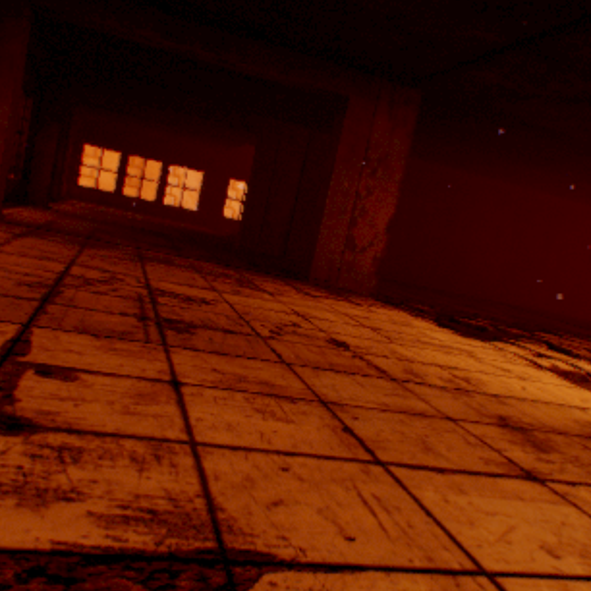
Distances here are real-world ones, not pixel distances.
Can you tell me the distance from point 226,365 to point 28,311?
96 cm

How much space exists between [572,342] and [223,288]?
4955mm

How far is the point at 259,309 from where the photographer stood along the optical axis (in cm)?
444

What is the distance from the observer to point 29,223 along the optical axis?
7.66 metres

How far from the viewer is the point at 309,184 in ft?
42.0

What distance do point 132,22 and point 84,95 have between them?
8782mm

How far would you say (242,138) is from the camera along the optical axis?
16173 mm

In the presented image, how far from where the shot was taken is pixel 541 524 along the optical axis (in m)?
1.60

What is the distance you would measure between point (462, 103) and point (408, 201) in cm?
537

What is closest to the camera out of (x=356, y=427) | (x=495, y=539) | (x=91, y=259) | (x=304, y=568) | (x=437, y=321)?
(x=304, y=568)

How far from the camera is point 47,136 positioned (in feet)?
37.3

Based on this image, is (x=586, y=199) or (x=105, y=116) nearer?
(x=586, y=199)

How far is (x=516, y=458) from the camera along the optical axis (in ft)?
7.02

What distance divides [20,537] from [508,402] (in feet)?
8.34

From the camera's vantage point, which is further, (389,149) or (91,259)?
(389,149)

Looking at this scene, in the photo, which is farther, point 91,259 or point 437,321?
point 437,321

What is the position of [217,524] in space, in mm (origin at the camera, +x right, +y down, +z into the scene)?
(-157, 461, 1240)

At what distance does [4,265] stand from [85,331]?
1638 mm

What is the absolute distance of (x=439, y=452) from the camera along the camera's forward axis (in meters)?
2.02

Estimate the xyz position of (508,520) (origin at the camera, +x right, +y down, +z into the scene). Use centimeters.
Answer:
(55, 58, 158)

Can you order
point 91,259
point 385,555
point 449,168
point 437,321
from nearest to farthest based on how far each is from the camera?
point 385,555 < point 91,259 < point 437,321 < point 449,168

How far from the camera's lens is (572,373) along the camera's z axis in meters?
5.44

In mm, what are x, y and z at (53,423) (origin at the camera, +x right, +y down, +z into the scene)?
(-616, 326, 1571)
